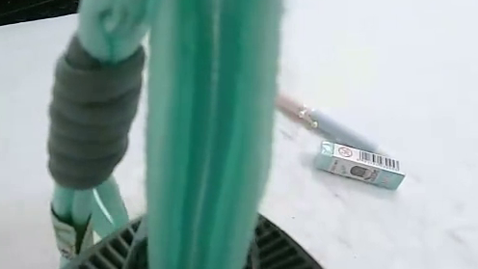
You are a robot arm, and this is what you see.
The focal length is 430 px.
Operator: Can the hand, opened 3.5 centimeters, get around the small teal box at (359, 165)? True or false?
Robot: true
Operator: Looking at this photo, what's the depth of the small teal box at (359, 165) (cm)? Roughly is fine. Number only.
Robot: 32
